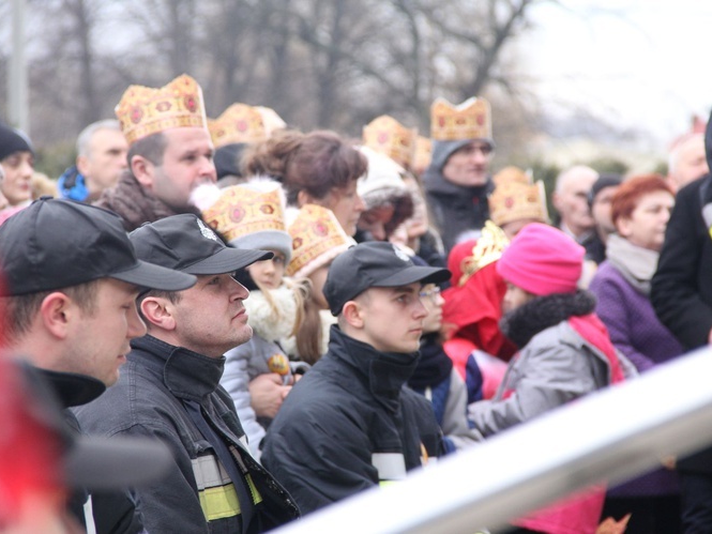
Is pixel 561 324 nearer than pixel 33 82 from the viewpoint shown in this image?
Yes

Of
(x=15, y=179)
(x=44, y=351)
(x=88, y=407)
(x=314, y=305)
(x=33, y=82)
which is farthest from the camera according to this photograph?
(x=33, y=82)

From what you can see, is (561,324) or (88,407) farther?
(561,324)

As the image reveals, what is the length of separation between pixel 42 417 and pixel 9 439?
0.10m

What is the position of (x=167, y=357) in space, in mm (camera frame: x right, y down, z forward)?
(-521, 252, 6372)

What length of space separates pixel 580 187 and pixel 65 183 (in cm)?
477

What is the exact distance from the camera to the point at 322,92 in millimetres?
46591

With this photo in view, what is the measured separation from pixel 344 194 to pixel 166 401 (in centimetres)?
471

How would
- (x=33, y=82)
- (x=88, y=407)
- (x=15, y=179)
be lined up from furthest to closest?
(x=33, y=82)
(x=15, y=179)
(x=88, y=407)

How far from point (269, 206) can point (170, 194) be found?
582mm

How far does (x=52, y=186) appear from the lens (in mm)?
13427

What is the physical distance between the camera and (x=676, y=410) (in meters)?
1.89

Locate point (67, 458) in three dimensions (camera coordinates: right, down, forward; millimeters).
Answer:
(-245, 163, 1963)

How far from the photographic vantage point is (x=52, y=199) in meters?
5.05

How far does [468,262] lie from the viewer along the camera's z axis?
12.2m

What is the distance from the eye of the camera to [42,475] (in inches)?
71.3

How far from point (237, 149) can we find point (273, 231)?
319cm

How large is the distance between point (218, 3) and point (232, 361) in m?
38.5

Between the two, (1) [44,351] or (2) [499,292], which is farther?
(2) [499,292]

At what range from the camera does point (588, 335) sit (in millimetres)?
10702

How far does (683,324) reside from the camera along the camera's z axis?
1114 centimetres

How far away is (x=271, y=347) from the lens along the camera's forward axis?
29.8 feet

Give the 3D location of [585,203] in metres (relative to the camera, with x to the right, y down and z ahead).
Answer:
(1.76, -0.48, 17.71)
